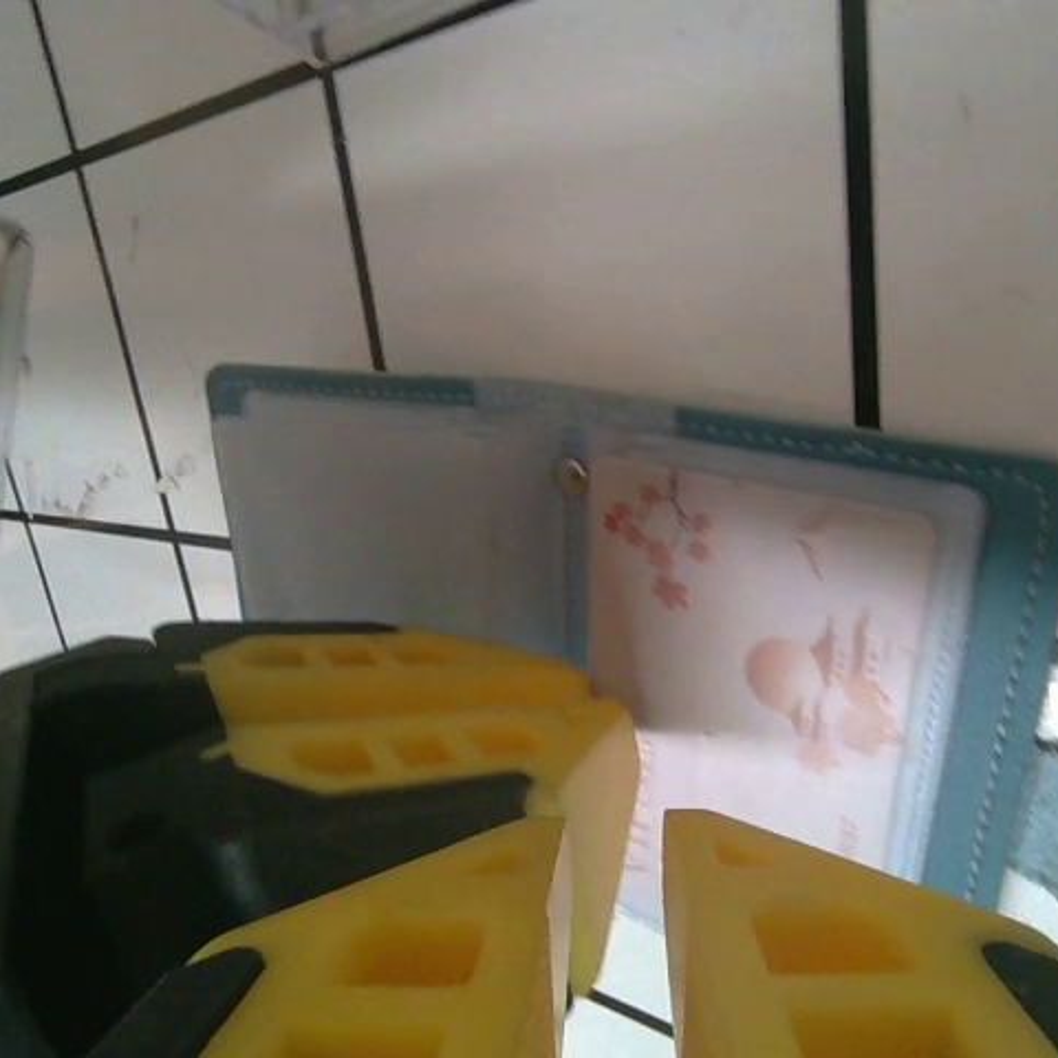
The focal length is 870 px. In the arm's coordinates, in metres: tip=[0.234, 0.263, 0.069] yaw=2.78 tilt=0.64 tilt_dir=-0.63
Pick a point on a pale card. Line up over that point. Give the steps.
Pale card: pixel (774, 660)
Going straight down, the gripper lands at: (818, 671)
Gap right in the picture ≈ -0.008 m
Gap up in the picture ≈ 0.000 m
Picture right, in the arm's axes = (cos(yaw), sin(yaw)) = (cos(2.78), sin(2.78)) = (-0.935, 0.354)
Picture up, in the arm's axes = (-sin(yaw), cos(yaw)) = (-0.354, -0.935)
Move = gap right · picture right + gap up · picture up = -0.008 · (-0.935, 0.354) + 0.000 · (-0.354, -0.935) = (0.007, -0.003) m
Goal = tip + move = (0.234, 0.263) + (0.007, -0.003) = (0.241, 0.260) m
Length of the move = √(0.007² + (-0.003)²) = 0.008 m
Already lined up (within 0.02 m)? 0.008 < 0.02, so yes
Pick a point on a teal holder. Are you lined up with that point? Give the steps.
Teal holder: pixel (444, 519)
Going straight down, the gripper lands at: (818, 671)
Gap right in the picture ≈ -0.082 m
Gap up in the picture ≈ 0.012 m
Picture right, in the arm's axes = (cos(yaw), sin(yaw)) = (cos(2.78), sin(2.78)) = (-0.935, 0.354)
Picture up, in the arm's axes = (-sin(yaw), cos(yaw)) = (-0.354, -0.935)
Move = gap right · picture right + gap up · picture up = -0.082 · (-0.935, 0.354) + 0.012 · (-0.354, -0.935) = (0.072, -0.040) m
Goal = tip + move = (0.234, 0.263) + (0.072, -0.040) = (0.306, 0.223) m
Length of the move = √(0.072² + (-0.040)²) = 0.082 m
Lined up (within 0.02 m)? 0.082 ≥ 0.02, so no
